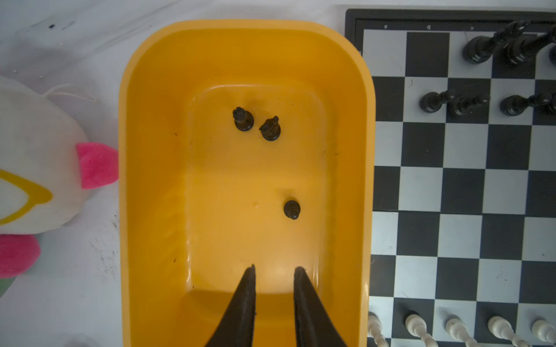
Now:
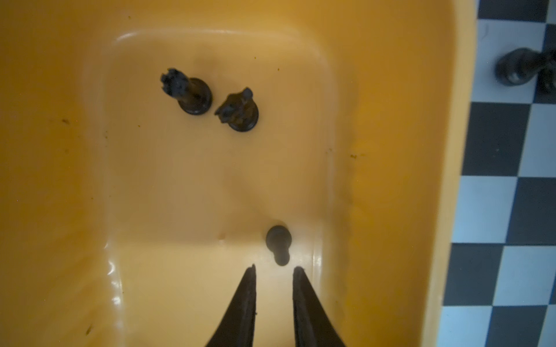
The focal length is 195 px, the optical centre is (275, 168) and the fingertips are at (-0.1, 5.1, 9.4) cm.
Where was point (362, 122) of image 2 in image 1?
[340, 134]
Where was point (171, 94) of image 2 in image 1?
[236, 120]
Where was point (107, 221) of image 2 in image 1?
[187, 194]
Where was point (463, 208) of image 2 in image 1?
[408, 188]
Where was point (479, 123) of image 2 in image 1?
[413, 134]
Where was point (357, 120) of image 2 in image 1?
[337, 133]
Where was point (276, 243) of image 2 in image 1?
[290, 209]
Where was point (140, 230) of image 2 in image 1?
[205, 201]
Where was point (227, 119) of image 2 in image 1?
[264, 132]
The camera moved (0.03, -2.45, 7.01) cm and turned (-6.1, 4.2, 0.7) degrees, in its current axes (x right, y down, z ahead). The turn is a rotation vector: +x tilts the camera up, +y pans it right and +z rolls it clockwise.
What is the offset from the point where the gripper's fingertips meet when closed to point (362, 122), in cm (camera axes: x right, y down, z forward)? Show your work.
Same point in image 1: (340, 134)
Lens distortion: small
Without the rotation = (340, 134) rotated by (6.1, -4.2, -0.7) degrees = (325, 112)
Shift in x = 325 - 362 = -37 px
Pixels from centre = 325 - 275 = 50 px
Depth = (focal length × move right - pixels from centre × move ahead) / shift = (195 × 0.03 - 50 × 7.01) / (-37) = (5.85 - 350.5) / (-37) = -344.65 / (-37) = 9.3 cm
Right of the camera = (x - centre x) × depth / focal length = (362 - 275) × 9.3 / 195 = 4.1 cm
Down from the camera = (y - centre y) × depth / focal length = (122 - 168) × 9.3 / 195 = -2.2 cm
Offset = (right, down, depth) - fingertips = (4.1, -2.2, 9.3) - (-0.1, 5.1, 9.4) = (4.2, -7.3, -0.1) cm
Between the fingers? no
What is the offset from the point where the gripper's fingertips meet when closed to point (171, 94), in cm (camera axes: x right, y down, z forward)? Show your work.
Same point in image 1: (236, 120)
Lens distortion: small
Without the rotation = (236, 120) rotated by (6.1, -4.2, -0.7) degrees = (219, 97)
Shift in x = 219 - 171 = 48 px
Pixels from centre = 219 - 275 = -56 px
Depth = (focal length × move right - pixels from centre × move ahead) / shift = (195 × 0.03 - (-56) × 7.01) / 48 = (5.85 - (-392.56)) / 48 = 398.41 / 48 = 8.3 cm
Right of the camera ≈ -4.4 cm
Down from the camera ≈ -3.0 cm
Offset = (right, down, depth) - fingertips = (-4.4, -3.0, 8.3) - (-0.1, 5.1, 9.4) = (-4.3, -8.1, -1.1) cm
Between the fingers? no
